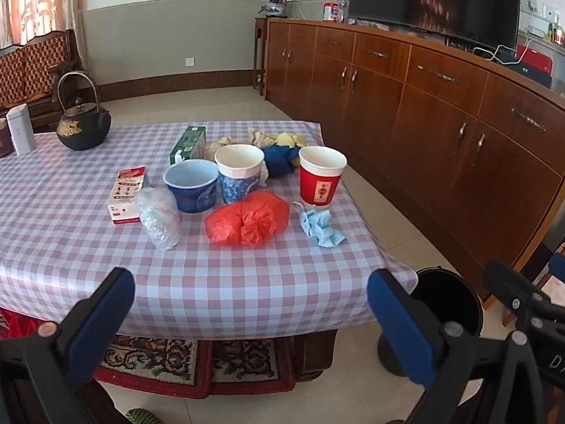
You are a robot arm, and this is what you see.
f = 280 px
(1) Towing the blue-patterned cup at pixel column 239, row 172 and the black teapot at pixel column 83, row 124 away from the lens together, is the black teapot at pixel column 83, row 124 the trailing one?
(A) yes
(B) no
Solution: B
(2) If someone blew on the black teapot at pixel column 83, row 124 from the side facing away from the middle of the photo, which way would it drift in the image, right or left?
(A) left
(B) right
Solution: B
